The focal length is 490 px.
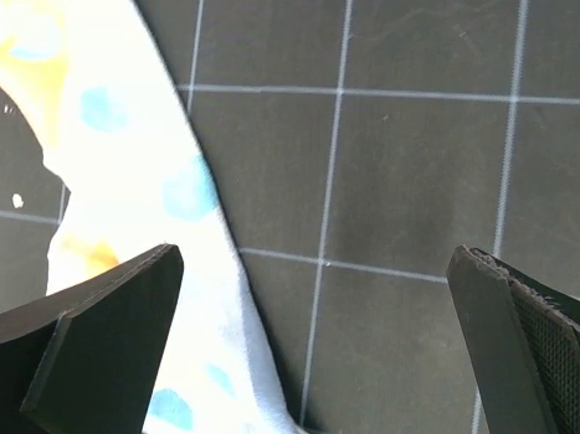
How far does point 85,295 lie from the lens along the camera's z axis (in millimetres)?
101

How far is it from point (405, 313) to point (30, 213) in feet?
0.991

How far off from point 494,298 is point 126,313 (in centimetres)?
8.7

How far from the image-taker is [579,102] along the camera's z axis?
25.4 cm

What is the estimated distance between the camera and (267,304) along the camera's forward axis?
1.062 ft

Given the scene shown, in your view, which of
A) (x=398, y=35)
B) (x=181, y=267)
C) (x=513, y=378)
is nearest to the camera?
(x=513, y=378)

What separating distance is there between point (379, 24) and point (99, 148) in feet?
0.705

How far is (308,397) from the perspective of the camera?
1.029 ft

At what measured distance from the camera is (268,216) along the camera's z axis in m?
0.323

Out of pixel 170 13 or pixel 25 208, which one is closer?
pixel 170 13

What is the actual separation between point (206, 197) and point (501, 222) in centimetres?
18.7

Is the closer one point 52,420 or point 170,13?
point 52,420

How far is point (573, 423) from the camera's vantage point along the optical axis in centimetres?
7.8

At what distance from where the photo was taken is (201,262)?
0.327m

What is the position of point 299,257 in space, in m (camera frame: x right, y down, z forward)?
(0.007, 0.026, 0.315)

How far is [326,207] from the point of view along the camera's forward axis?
309 millimetres

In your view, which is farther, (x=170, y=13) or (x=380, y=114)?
(x=170, y=13)

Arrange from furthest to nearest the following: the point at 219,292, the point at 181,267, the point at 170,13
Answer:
the point at 170,13
the point at 219,292
the point at 181,267

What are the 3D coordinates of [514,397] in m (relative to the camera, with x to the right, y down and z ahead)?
(0.049, 0.039, 0.103)

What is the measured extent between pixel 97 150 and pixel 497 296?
317 millimetres

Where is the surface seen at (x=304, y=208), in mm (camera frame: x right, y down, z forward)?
(10, -5, 314)

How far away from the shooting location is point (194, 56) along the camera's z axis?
344mm

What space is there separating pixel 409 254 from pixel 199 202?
0.468 feet
